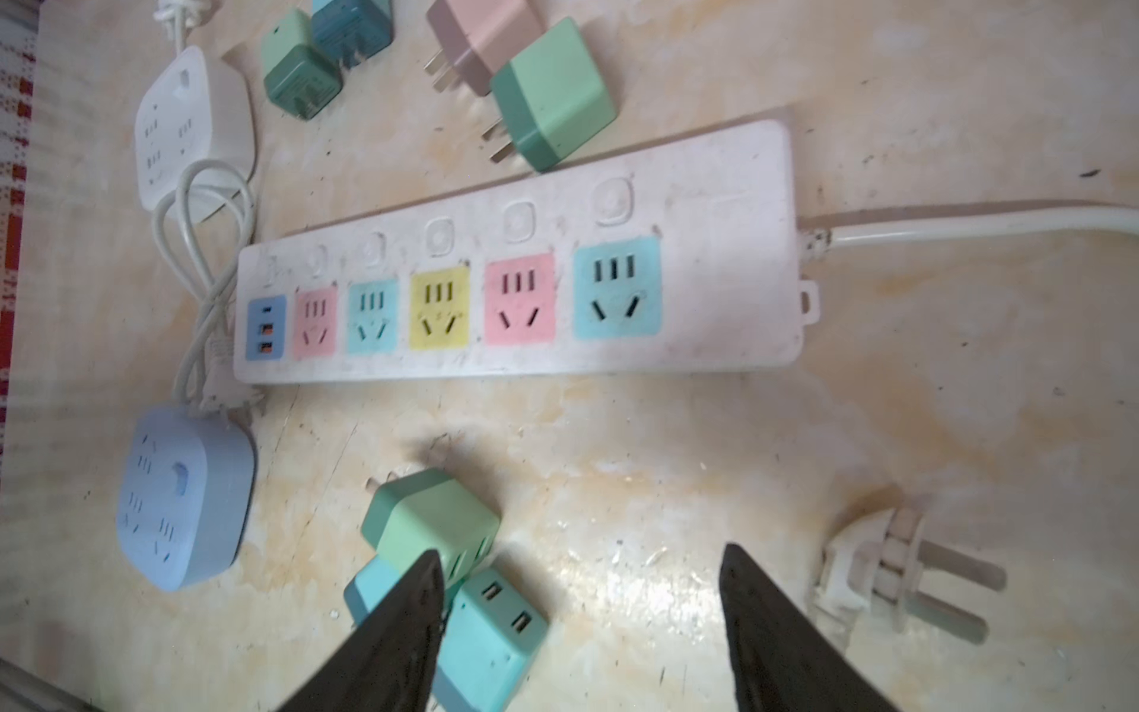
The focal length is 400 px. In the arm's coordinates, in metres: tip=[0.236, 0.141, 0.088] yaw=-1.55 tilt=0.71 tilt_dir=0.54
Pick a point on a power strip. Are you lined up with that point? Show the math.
Power strip: at (626, 263)
Going straight down, the gripper lands at: (648, 499)
Offset right in the picture: about 0.002 m
Offset up in the picture: about 0.086 m
Picture right, in the arm's axes = (cos(yaw), sin(yaw)) = (cos(-1.55), sin(-1.55)) = (0.021, -1.000)
Picture up, in the arm's axes = (-sin(yaw), cos(yaw)) = (1.000, 0.021)
Move = offset right * picture right + offset up * picture up = 0.002 * (0.021, -1.000) + 0.086 * (1.000, 0.021) = (0.086, 0.000) m
Goal = tip + move = (0.236, 0.141) + (0.086, 0.000) = (0.322, 0.141) m
Length of the move = sqrt(0.086^2 + 0.000^2) = 0.086 m
Lined up (within 0.02 m)? 0.086 >= 0.02, so no
